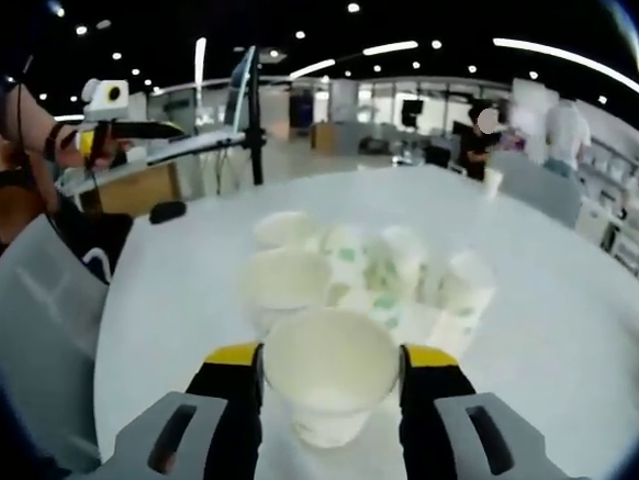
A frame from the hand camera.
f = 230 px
Looking at this photo, what's the depth of pixel (295, 224), in millimetres?
=> 251
I'd like the distance from the camera to pixel (224, 132). [millimetres]
=> 566
Estimate depth: pixel (380, 354). [millimetres]
=> 95
Of the two, pixel (289, 100) and pixel (479, 194), which is closest to the camera?
=> pixel (479, 194)
Tell me the distance from the viewpoint to pixel (195, 81). [millimetres]
=> 4285
Pixel (493, 391) — depth, in millimetres?
=> 136
Give the 3D distance separating pixel (479, 194) and pixel (224, 132). [millimetres]
=> 830
